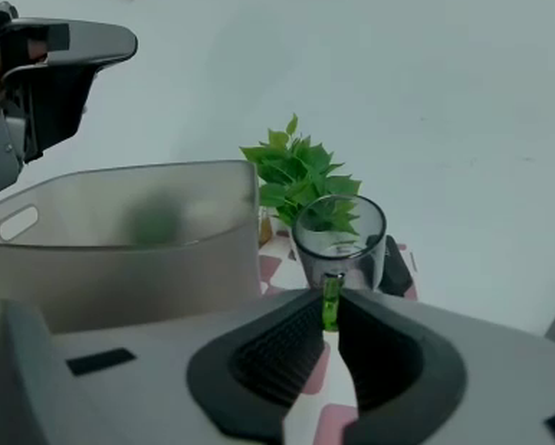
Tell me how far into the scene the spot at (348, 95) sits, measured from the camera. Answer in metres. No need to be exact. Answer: roughly 0.39 m
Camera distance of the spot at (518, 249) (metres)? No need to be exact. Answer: roughly 0.35 m
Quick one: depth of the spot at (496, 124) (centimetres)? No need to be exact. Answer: roughly 28 cm
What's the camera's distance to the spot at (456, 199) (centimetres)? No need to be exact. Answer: roughly 38 cm
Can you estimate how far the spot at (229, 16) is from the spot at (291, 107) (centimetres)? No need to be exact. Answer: roughly 31 cm
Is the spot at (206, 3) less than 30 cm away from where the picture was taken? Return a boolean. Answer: false
